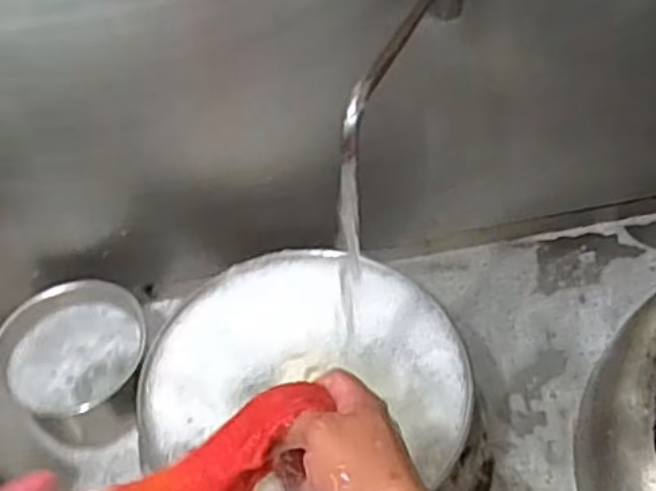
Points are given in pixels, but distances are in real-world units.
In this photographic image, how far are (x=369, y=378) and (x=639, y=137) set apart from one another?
51.4 centimetres

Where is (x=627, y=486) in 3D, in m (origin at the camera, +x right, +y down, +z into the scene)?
(0.295, 0.238, 0.764)

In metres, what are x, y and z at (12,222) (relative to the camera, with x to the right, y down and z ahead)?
(-0.378, -0.026, 0.962)

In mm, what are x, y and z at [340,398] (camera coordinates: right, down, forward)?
(9, 108, 548)

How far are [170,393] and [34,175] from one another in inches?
12.79

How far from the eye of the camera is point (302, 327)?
84.7cm

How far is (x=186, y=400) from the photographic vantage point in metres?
0.810

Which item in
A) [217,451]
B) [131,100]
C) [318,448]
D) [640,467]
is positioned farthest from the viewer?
[131,100]

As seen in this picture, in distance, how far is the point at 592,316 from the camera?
0.995m

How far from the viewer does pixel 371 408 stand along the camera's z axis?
52.9 cm

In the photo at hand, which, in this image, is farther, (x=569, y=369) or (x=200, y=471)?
(x=569, y=369)

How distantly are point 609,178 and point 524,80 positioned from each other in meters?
0.255

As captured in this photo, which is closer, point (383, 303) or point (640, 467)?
point (640, 467)

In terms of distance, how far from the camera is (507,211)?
1042 mm

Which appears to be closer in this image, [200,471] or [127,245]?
[200,471]

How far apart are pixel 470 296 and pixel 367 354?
0.250m

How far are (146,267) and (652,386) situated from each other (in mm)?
616

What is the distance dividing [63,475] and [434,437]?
17.11 inches

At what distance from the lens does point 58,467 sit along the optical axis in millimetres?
916

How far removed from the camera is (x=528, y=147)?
3.179ft

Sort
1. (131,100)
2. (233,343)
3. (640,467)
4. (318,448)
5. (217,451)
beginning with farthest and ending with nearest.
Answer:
1. (131,100)
2. (233,343)
3. (640,467)
4. (217,451)
5. (318,448)

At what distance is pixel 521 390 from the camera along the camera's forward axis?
3.090 ft

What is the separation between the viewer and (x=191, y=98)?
93.0 centimetres
